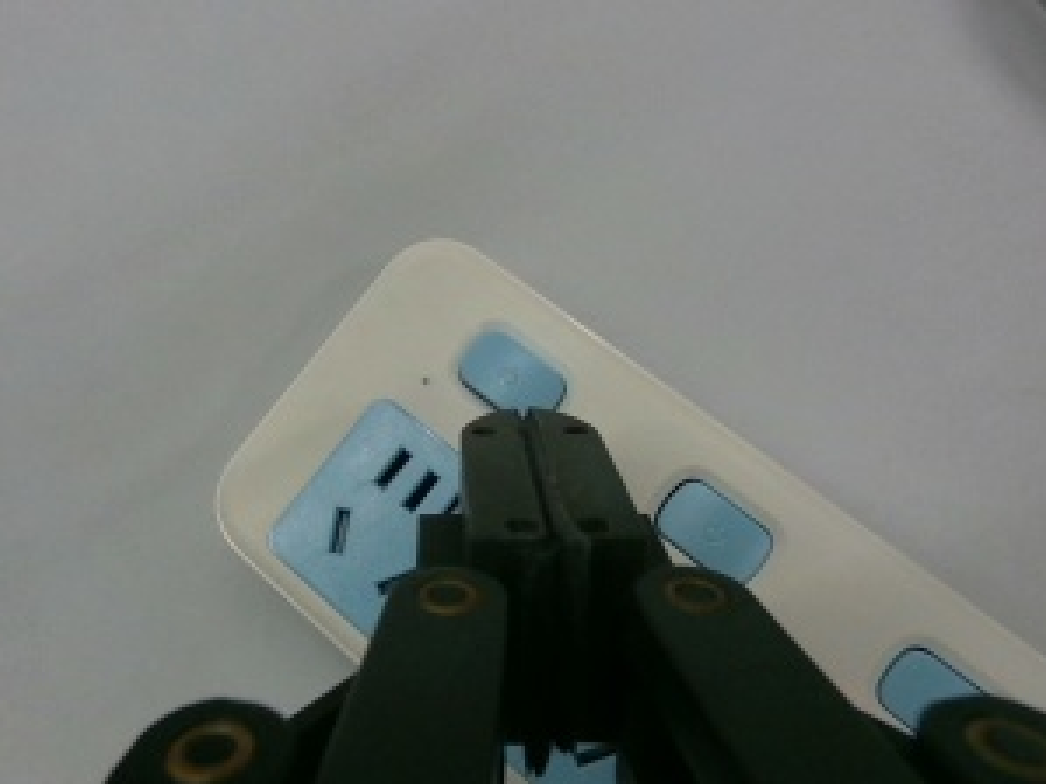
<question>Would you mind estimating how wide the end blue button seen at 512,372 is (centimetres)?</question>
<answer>I'd say 1.2 cm.</answer>
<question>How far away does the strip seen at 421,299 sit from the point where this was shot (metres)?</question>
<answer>Close to 0.140 m.</answer>
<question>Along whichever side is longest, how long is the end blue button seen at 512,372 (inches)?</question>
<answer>Estimated 0.7 in.</answer>
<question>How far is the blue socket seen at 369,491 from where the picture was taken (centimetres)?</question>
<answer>That's 13.5 cm.</answer>
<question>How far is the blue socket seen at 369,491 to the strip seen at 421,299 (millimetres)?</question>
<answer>Close to 36 mm.</answer>
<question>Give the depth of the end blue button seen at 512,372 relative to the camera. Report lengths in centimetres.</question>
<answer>Roughly 13.4 cm from the viewpoint.</answer>
